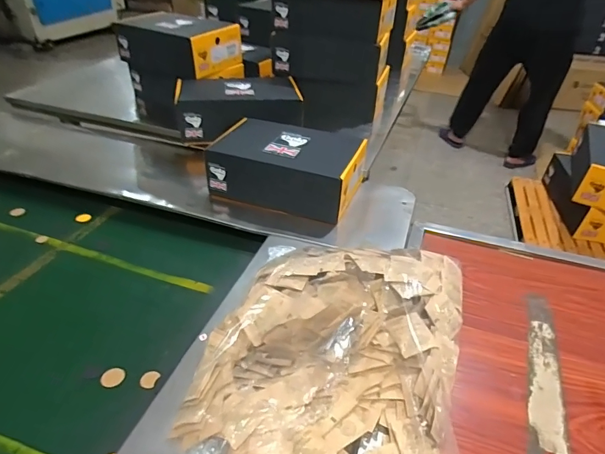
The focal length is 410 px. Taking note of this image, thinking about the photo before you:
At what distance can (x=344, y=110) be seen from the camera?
134.6 centimetres

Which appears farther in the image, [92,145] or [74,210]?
[92,145]

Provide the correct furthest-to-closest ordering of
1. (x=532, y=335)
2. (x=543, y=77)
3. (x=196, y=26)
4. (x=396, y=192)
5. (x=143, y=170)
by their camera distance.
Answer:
(x=543, y=77) → (x=196, y=26) → (x=143, y=170) → (x=396, y=192) → (x=532, y=335)

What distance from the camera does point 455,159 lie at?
2.739 meters

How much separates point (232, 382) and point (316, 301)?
159 millimetres

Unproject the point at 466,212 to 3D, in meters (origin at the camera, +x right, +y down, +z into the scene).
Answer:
(0.927, -0.081, 2.320)

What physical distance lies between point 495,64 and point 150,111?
2.130 metres

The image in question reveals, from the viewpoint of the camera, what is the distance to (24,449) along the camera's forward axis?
20.69 inches

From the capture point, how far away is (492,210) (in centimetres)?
234.5

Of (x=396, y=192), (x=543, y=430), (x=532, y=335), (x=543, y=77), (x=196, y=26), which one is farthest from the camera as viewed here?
(x=543, y=77)

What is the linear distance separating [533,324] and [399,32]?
134.1 cm

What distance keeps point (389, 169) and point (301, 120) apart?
61.01 inches

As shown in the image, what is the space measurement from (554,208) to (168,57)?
4.237 feet

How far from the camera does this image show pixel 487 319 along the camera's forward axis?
64.9 centimetres

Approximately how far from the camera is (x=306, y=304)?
1.945ft

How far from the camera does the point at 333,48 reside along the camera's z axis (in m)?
1.260

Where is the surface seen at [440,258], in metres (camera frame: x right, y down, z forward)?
(0.222, 0.050, 0.657)

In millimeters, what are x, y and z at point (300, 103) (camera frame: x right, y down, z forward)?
(-5, -323, 1094)

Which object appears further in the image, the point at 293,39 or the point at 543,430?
the point at 293,39

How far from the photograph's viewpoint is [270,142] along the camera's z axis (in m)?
0.937

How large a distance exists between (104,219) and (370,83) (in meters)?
0.856

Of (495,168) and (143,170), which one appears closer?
(143,170)

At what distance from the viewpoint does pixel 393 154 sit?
267.4 centimetres
